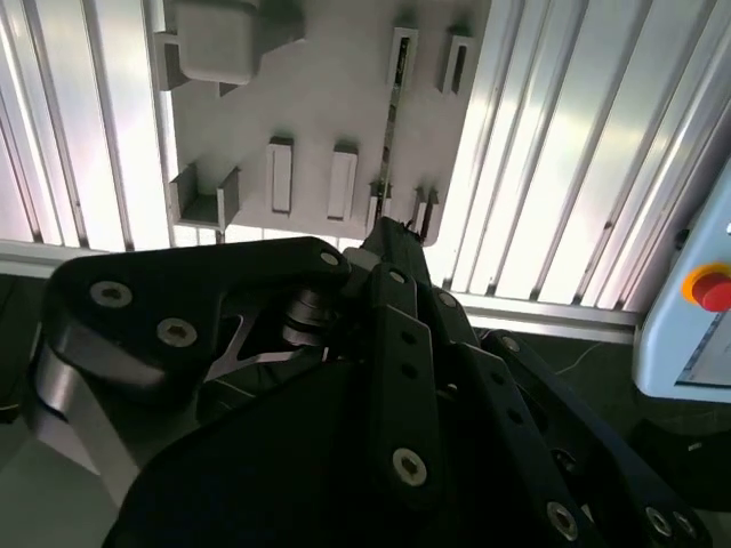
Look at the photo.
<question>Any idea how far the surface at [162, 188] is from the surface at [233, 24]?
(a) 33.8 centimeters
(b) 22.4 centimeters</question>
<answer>b</answer>
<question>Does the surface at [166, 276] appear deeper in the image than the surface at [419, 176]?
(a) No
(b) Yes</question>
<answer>a</answer>
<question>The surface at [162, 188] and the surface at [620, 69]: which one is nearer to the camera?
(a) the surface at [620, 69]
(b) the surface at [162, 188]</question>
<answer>a</answer>
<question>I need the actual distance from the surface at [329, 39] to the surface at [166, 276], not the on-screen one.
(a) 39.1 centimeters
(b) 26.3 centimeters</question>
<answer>b</answer>
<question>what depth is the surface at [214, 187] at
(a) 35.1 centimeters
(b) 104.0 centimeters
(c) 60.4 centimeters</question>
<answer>a</answer>
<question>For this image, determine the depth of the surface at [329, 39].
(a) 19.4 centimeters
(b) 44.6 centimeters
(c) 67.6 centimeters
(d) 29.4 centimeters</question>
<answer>d</answer>
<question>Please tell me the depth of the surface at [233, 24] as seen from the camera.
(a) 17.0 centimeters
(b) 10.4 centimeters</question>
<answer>a</answer>
